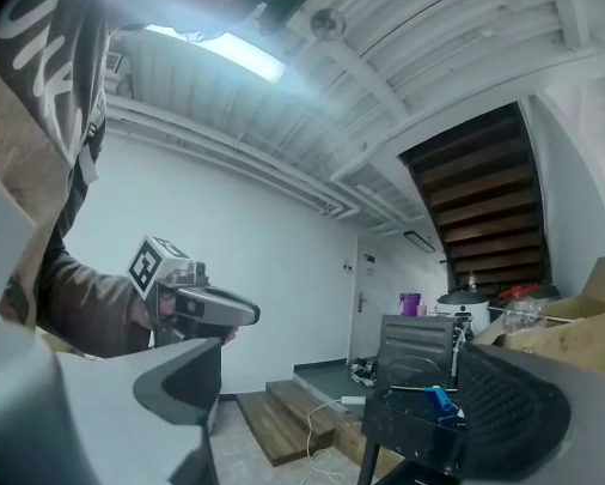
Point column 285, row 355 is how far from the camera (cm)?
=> 196 centimeters.
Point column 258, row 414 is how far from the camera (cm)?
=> 121 centimeters.
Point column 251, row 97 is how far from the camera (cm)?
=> 153 centimeters.
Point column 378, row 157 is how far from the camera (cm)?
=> 168 centimeters.
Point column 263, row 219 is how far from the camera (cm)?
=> 222 centimeters.
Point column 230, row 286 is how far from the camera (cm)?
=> 186 centimeters.
